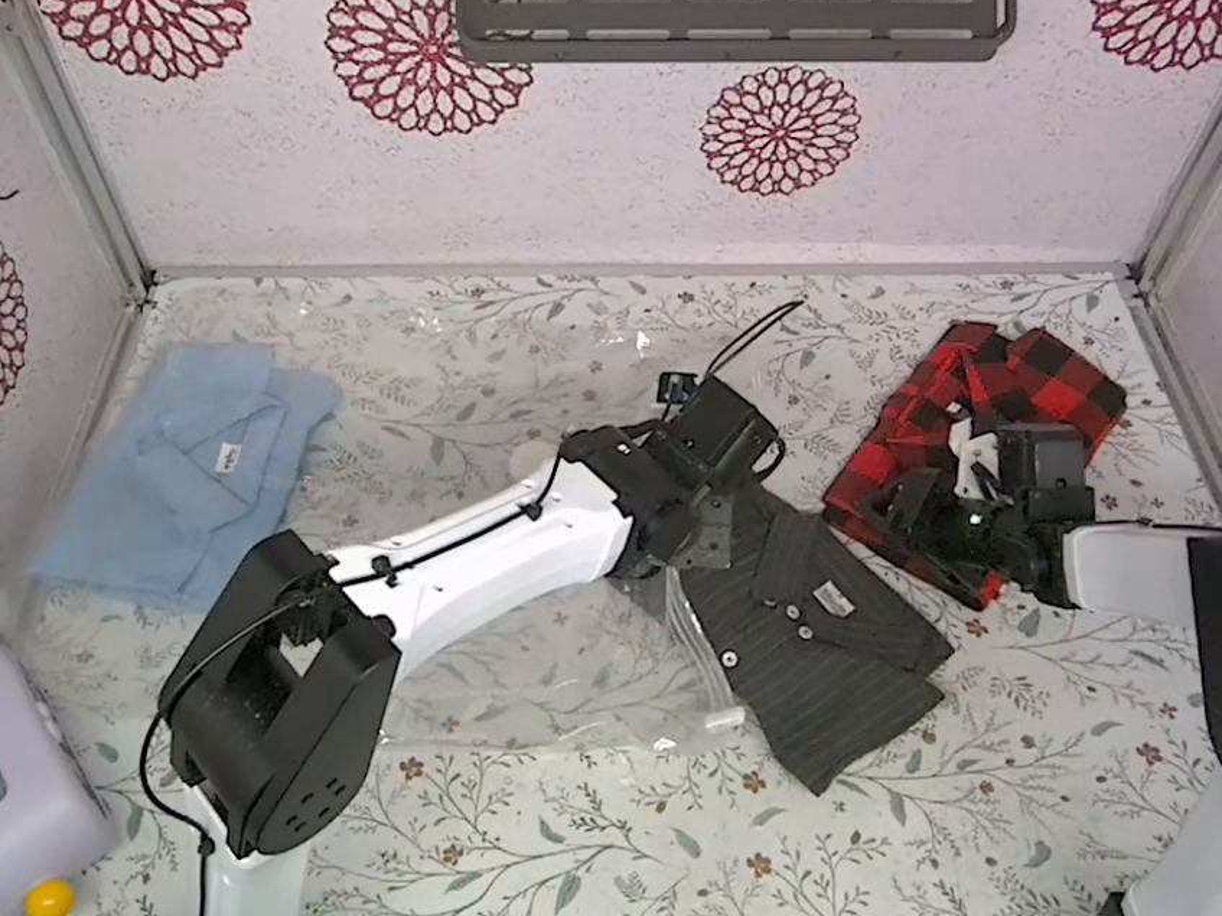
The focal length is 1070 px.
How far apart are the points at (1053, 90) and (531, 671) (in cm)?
78.5
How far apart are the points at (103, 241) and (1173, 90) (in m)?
1.16
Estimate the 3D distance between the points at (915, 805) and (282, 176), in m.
0.88
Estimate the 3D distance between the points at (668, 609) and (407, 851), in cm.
27.6
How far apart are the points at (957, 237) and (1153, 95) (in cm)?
24.8
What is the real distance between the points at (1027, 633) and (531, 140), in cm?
69.1
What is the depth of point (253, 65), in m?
1.07
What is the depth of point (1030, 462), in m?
0.81
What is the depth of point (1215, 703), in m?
0.54
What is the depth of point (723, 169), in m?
1.19
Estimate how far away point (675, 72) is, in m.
1.09
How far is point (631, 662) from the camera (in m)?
0.94
